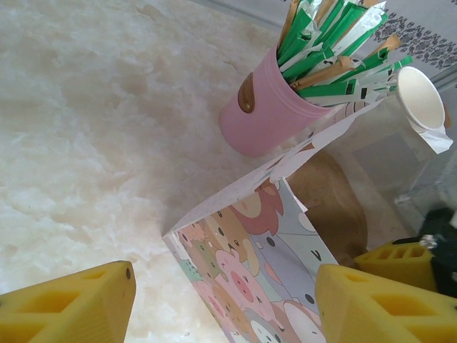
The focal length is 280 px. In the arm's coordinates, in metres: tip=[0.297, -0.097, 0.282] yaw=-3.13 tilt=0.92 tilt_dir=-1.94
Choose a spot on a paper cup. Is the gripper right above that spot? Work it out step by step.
Paper cup: at (419, 99)
Where the gripper would land: (122, 280)
Offset right in the picture ~ 0.309 m
Offset up in the picture ~ 0.218 m
Picture right, in the arm's axes = (cos(yaw), sin(yaw)) = (cos(-3.13), sin(-3.13)) = (-1.000, -0.012)
Picture up, in the arm's axes = (-sin(yaw), cos(yaw)) = (0.012, -1.000)
Move = offset right * picture right + offset up * picture up = 0.309 * (-1.000, -0.012) + 0.218 * (0.012, -1.000) = (-0.306, -0.222) m
New position = tip + move = (0.297, -0.097) + (-0.306, -0.222) = (-0.009, -0.319) m
Length of the move = sqrt((-0.306)**2 + (-0.222)**2) = 0.378 m
Lined up (within 0.02 m)? 0.378 >= 0.02, so no
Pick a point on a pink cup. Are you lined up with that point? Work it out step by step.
Pink cup: at (267, 113)
Where the gripper would land: (122, 280)
Offset right in the picture ~ 0.131 m
Offset up in the picture ~ 0.194 m
Picture right, in the arm's axes = (cos(yaw), sin(yaw)) = (cos(-3.13), sin(-3.13)) = (-1.000, -0.012)
Picture up, in the arm's axes = (-sin(yaw), cos(yaw)) = (0.012, -1.000)
Move = offset right * picture right + offset up * picture up = 0.131 * (-1.000, -0.012) + 0.194 * (0.012, -1.000) = (-0.129, -0.196) m
New position = tip + move = (0.297, -0.097) + (-0.129, -0.196) = (0.168, -0.293) m
Length of the move = sqrt((-0.129)**2 + (-0.196)**2) = 0.235 m
Lined up (within 0.02 m)? 0.235 >= 0.02, so no
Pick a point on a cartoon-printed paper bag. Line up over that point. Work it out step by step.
Cartoon-printed paper bag: at (248, 246)
Where the gripper would land: (122, 280)
Offset right in the picture ~ 0.048 m
Offset up in the picture ~ 0.019 m
Picture right, in the arm's axes = (cos(yaw), sin(yaw)) = (cos(-3.13), sin(-3.13)) = (-1.000, -0.012)
Picture up, in the arm's axes = (-sin(yaw), cos(yaw)) = (0.012, -1.000)
Move = offset right * picture right + offset up * picture up = 0.048 * (-1.000, -0.012) + 0.019 * (0.012, -1.000) = (-0.048, -0.020) m
New position = tip + move = (0.297, -0.097) + (-0.048, -0.020) = (0.249, -0.117) m
Length of the move = sqrt((-0.048)**2 + (-0.020)**2) = 0.052 m
Lined up already (within 0.02 m)? 0.052 >= 0.02, so no
